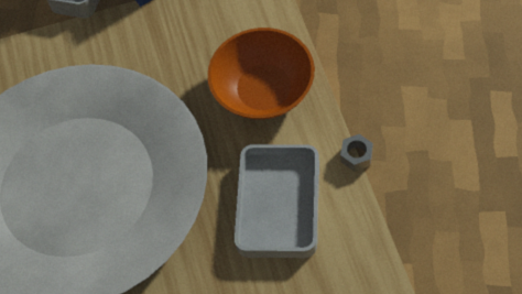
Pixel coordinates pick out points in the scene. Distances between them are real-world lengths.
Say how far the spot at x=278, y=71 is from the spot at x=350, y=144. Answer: 10 cm
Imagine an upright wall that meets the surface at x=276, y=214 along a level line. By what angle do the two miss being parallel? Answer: 90°
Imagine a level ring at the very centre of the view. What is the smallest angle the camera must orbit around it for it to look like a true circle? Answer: 28°
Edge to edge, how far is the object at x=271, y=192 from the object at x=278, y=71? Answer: 2 cm
